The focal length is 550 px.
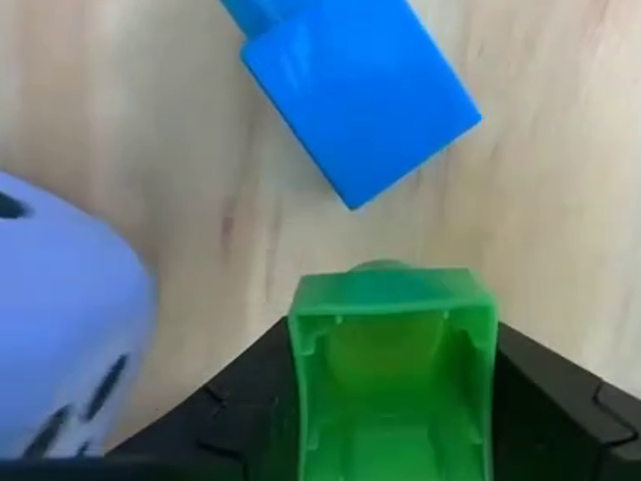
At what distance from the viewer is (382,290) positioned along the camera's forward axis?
0.089 m

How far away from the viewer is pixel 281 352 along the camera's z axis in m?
0.087

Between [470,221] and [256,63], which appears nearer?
[256,63]

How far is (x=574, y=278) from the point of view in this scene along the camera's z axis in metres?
0.137

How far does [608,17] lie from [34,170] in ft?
0.481

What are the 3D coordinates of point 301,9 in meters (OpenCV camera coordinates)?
(-0.003, -0.043, 0.103)

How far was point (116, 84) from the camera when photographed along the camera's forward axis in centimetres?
13.9

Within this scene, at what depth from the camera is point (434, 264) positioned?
0.140 meters

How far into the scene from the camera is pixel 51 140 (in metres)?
0.143

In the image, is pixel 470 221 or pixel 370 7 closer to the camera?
pixel 370 7

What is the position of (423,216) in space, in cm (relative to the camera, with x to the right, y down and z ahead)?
(2.6, -0.6, 13.8)

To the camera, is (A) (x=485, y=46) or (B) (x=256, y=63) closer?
(B) (x=256, y=63)

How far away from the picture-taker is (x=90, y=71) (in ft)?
0.457

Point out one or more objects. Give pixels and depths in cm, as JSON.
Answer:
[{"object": "blue brick", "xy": [347, 71], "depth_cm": 10.4}, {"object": "green brick", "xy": [392, 394], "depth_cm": 9.1}]

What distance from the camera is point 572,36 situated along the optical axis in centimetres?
12.8

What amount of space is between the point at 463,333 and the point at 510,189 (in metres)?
0.062

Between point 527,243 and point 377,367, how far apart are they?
67mm

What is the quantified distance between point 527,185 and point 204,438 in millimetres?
104
